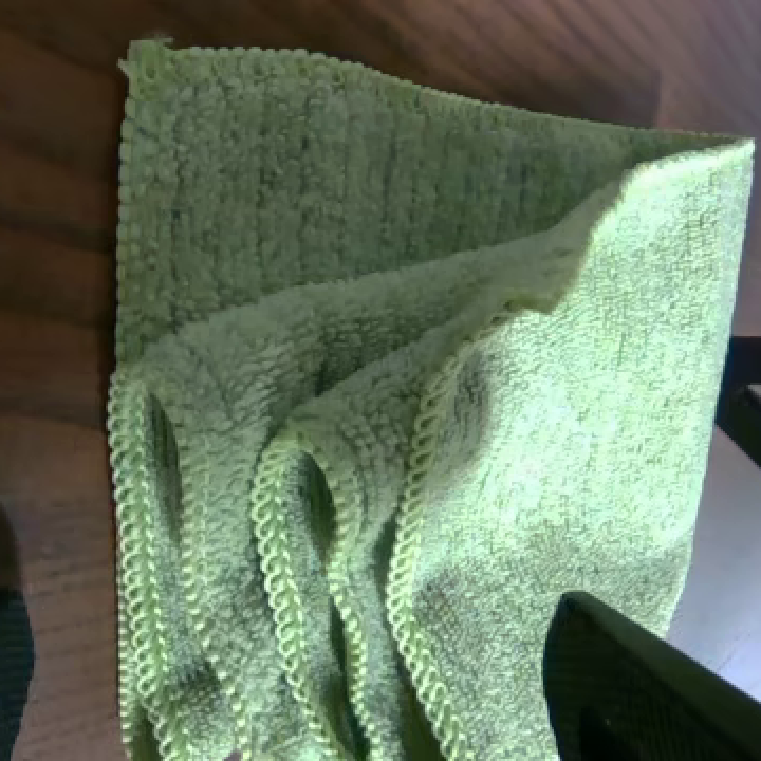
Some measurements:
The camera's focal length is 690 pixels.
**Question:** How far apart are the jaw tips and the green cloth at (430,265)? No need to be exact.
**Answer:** The fingertips are 6 cm from the green cloth at (430,265).

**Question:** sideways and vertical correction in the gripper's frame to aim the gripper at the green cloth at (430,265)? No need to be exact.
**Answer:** The in-plane displacement from the gripper axis to the green cloth at (430,265) amounts to 3 cm to the right and 4 cm up.

